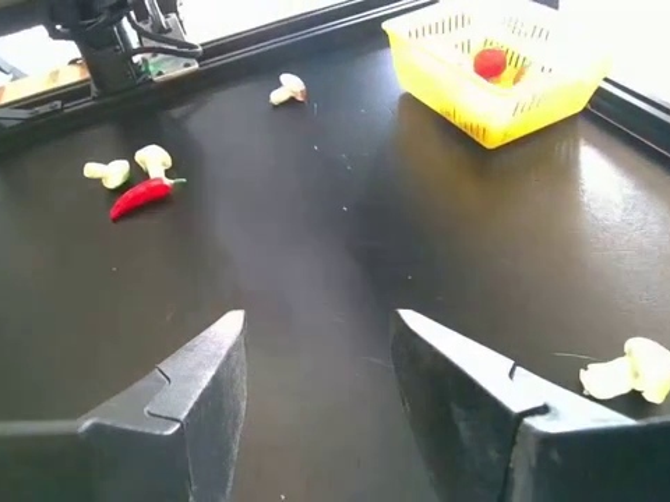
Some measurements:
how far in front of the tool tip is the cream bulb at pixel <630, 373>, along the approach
77 mm.
